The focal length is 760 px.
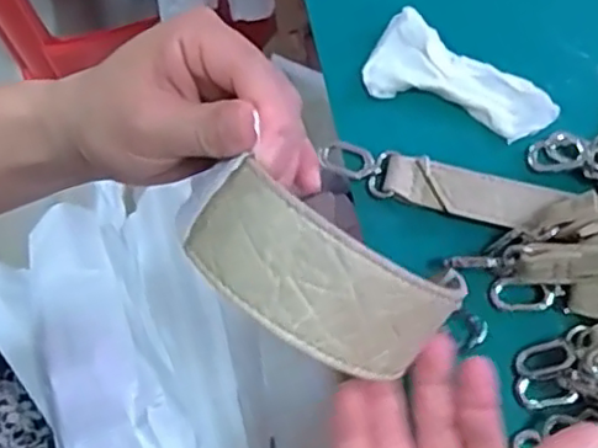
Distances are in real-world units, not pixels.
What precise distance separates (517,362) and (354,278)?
0.159 metres

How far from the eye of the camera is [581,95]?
393 millimetres

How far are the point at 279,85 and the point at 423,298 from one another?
0.093 metres

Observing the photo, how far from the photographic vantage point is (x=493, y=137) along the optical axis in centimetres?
39.1

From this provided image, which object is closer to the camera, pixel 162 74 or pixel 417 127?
pixel 162 74

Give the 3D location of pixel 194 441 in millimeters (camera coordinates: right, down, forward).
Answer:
(-62, 128, 446)

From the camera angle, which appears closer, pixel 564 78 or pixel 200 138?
pixel 200 138

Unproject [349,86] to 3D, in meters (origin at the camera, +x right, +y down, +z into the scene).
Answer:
(0.027, -0.073, 0.402)

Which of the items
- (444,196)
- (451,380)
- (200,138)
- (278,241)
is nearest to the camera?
(278,241)

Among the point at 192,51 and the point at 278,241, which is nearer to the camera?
the point at 278,241

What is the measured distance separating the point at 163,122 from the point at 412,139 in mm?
164

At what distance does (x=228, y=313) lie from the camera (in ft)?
1.695

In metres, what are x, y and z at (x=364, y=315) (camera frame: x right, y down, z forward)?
(0.021, 0.030, 0.246)

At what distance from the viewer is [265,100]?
0.261 metres

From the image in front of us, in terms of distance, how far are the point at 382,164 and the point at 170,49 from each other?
0.464 ft

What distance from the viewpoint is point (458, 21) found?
0.405m

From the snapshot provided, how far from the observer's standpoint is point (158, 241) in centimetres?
54.2

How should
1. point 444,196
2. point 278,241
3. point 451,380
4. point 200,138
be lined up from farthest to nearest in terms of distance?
point 444,196 > point 451,380 > point 200,138 > point 278,241

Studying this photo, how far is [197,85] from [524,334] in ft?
0.652

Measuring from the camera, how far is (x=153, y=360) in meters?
0.471

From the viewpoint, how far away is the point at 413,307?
25.3cm

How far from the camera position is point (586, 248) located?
33.4 centimetres

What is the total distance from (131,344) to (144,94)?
219 mm
